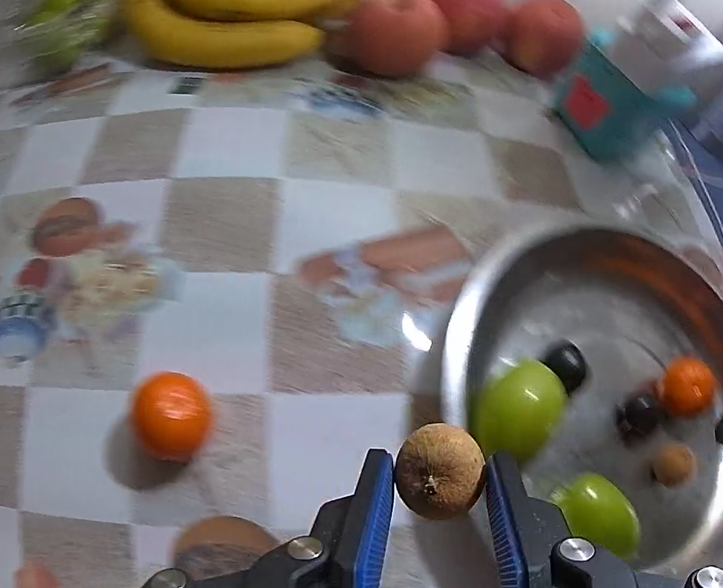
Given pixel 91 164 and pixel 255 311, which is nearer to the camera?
pixel 255 311

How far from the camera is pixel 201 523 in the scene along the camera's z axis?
0.561 ft

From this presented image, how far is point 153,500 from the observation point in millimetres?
172

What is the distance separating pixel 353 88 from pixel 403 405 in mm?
223

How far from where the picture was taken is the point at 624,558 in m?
0.159

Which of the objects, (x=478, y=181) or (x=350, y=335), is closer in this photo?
(x=350, y=335)

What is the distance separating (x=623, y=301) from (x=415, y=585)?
20.9 cm

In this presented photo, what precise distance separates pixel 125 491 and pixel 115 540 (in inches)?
0.94

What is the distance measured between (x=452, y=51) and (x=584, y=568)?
383 millimetres

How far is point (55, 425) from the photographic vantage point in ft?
0.587

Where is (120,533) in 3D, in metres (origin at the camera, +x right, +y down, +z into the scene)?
(-0.113, 0.101, 0.162)

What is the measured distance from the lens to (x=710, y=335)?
0.776 ft

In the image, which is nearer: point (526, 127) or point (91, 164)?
point (91, 164)

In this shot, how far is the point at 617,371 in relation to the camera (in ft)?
0.762

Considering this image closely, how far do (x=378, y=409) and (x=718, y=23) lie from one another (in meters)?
0.558

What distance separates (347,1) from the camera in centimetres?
29.5

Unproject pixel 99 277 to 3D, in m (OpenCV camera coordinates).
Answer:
(-0.141, -0.012, 0.215)

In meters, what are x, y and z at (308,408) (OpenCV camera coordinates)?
(-0.025, 0.051, 0.202)

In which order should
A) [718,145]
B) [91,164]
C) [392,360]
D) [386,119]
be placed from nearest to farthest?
[392,360], [91,164], [386,119], [718,145]

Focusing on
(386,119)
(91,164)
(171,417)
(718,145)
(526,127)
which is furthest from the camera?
(718,145)

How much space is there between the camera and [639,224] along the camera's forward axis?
29.2cm

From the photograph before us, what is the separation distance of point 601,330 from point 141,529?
26.7cm

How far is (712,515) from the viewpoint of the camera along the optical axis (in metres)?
0.190
